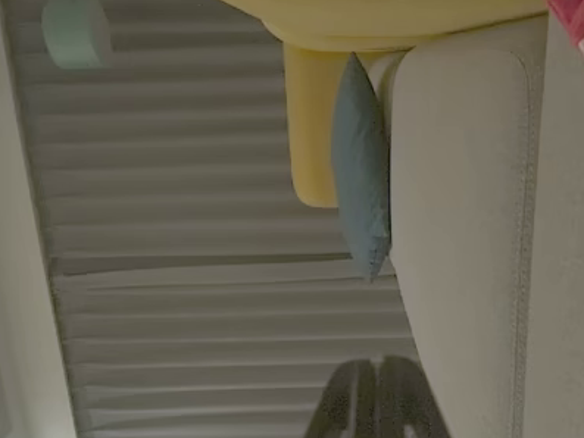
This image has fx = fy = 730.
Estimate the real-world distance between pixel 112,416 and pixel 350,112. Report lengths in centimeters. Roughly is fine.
I'd say 303 cm.
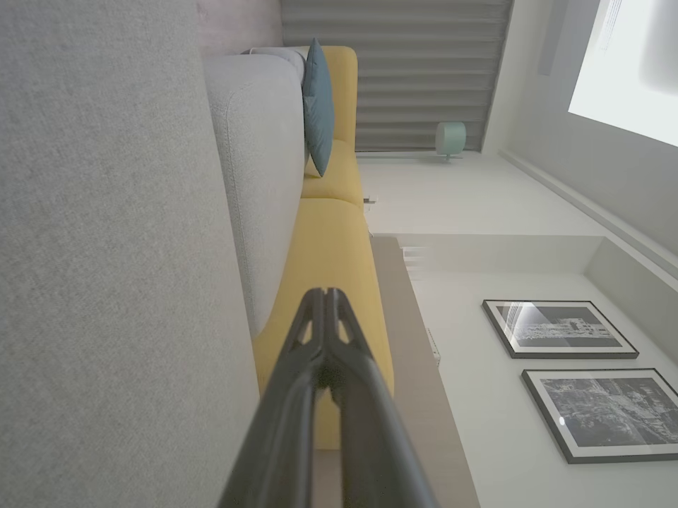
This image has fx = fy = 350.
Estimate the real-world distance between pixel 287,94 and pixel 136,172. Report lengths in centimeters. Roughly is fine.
I'd say 94 cm.
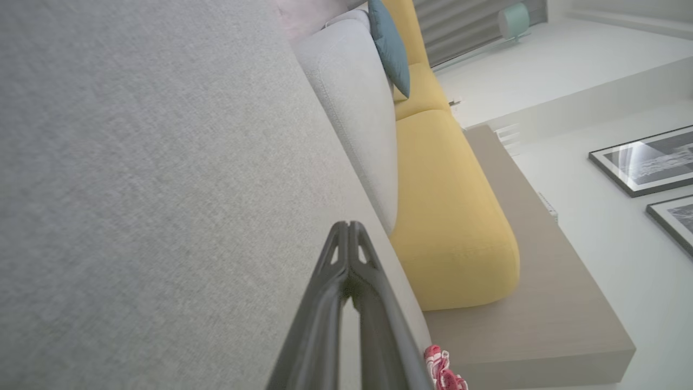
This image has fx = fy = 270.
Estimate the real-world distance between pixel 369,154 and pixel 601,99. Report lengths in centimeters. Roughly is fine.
I'd say 193 cm.
